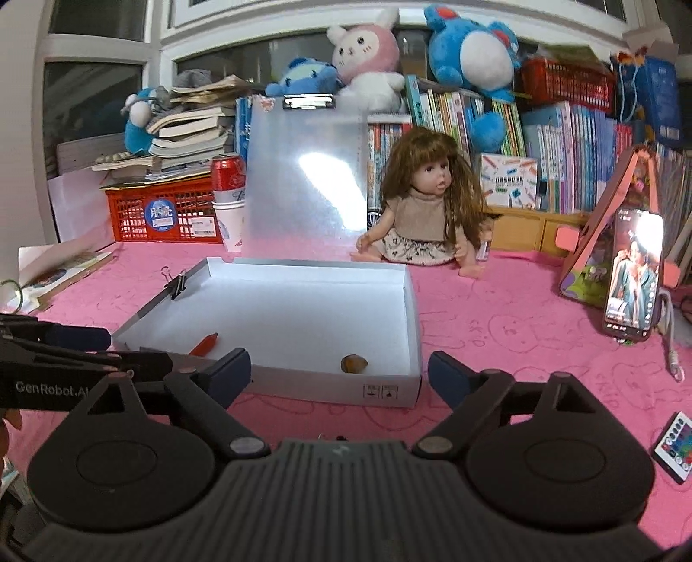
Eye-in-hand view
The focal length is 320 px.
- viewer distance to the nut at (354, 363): 10.8 inches
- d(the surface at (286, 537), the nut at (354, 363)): 9.6 inches
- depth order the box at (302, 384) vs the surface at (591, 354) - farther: The surface at (591, 354)
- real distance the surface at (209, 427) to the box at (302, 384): 7.5 inches
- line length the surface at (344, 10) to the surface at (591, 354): 33.9 inches
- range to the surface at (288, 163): 22.1 inches
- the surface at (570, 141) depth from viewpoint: 18.9 inches
